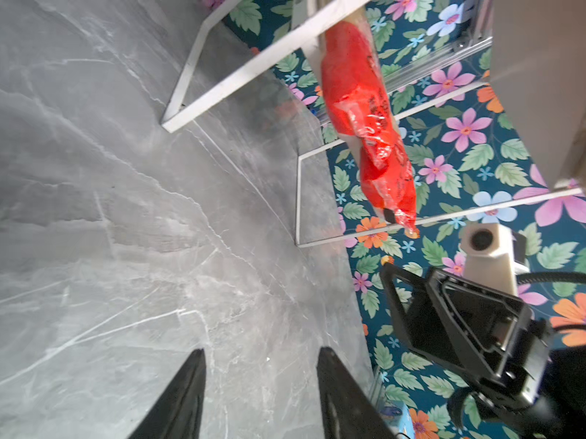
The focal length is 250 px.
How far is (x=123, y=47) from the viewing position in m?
0.216

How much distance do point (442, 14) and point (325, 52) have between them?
1.853ft

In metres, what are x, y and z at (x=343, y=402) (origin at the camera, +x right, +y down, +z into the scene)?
(0.013, 0.046, 0.067)

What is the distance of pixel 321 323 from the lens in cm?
47.0

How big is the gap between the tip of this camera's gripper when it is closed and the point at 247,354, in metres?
0.209

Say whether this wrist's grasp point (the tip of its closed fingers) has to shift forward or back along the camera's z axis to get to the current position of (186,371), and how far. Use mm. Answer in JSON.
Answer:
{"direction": "back", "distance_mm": 18}

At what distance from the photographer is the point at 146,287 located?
189mm

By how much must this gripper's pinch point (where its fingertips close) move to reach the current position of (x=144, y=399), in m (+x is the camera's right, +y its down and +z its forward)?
(-0.099, 0.074, 0.076)

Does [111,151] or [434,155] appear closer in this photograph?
[111,151]

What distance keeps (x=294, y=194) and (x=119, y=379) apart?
385 millimetres

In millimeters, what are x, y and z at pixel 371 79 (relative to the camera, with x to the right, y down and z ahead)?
(51, -87, 171)

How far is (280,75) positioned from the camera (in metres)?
0.589

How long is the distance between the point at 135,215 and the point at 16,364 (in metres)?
0.111

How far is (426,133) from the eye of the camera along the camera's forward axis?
27.61 inches

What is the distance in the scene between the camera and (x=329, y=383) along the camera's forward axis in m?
0.077

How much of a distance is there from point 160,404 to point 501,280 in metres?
0.300

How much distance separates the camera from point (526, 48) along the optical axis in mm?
293

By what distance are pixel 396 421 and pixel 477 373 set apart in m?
0.494

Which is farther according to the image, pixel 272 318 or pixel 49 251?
pixel 272 318

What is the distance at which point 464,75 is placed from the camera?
0.668 m

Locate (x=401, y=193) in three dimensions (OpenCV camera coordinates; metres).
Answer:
(0.098, -0.022, 0.239)

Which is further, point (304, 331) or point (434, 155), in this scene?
point (434, 155)

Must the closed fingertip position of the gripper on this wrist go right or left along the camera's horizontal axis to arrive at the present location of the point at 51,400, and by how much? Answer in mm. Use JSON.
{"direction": "left", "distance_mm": 128}

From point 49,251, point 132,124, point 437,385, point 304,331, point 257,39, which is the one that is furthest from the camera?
point 437,385

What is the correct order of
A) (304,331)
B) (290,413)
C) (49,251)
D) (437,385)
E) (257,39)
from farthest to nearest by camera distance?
(437,385) → (257,39) → (304,331) → (290,413) → (49,251)

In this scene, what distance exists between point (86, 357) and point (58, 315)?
0.032 meters

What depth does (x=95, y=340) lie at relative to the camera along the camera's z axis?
0.150 m
